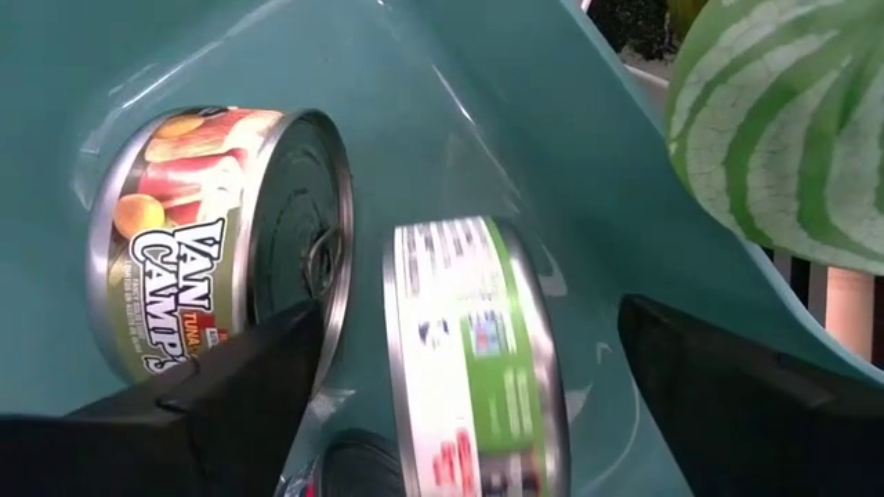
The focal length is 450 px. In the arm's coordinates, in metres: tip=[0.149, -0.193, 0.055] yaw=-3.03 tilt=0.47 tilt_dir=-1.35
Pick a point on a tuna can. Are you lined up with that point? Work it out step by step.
Tuna can: at (223, 220)
Where the gripper would land: (478, 315)
Gap right in the image ≈ -0.053 m
Gap up in the image ≈ 0.022 m
Image right, in the arm's axes = (cos(yaw), sin(yaw)) = (cos(-3.03), sin(-3.03)) = (-0.994, -0.111)
Image up, in the arm's axes = (-sin(yaw), cos(yaw)) = (0.111, -0.994)
Move = gap right × image right + gap up × image up = -0.053 × (-0.994, -0.111) + 0.022 × (0.111, -0.994) = (0.055, -0.016) m
Goal = tip + move = (0.149, -0.193) + (0.055, -0.016) = (0.204, -0.209) m
Distance to move = √(0.055² + (-0.016)²) = 0.057 m
Lined up (within 0.02 m)? 0.057 ≥ 0.02, so no
